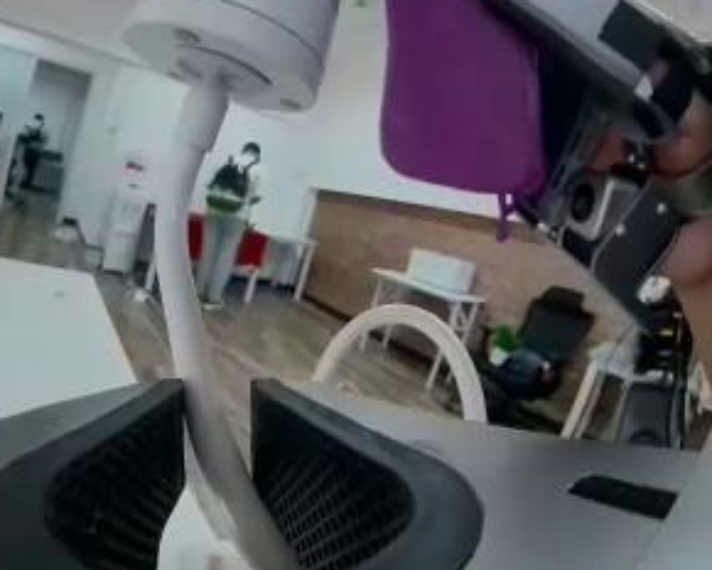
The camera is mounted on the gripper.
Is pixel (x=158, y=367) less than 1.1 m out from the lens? No
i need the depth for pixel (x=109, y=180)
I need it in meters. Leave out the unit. 3.31
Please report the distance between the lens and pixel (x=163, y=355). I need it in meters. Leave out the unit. 2.26
